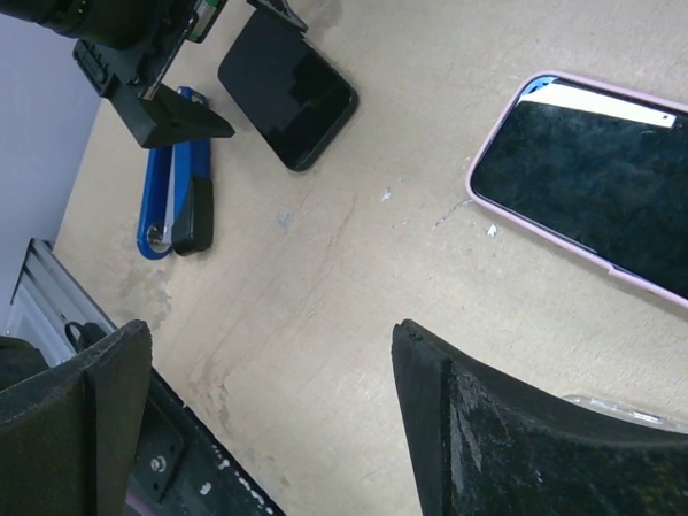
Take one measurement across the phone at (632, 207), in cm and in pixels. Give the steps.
Actual size ≈ 7.7 cm
Edge pixels: (605, 267), (680, 103)
Size in pixels = √((680 − 605)² + (267 − 103)²) = 180 px
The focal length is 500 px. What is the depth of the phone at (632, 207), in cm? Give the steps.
Distance = focal length × actual size ÷ size in pixels = 500 × 7.7 ÷ 180 = 21.4 cm
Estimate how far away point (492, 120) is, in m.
0.278
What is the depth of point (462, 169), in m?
0.287
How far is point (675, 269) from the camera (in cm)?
20.9
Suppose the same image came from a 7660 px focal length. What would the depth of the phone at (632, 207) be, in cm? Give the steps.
Distance = focal length × actual size ÷ size in pixels = 7660 × 7.7 ÷ 180 = 327.7 cm
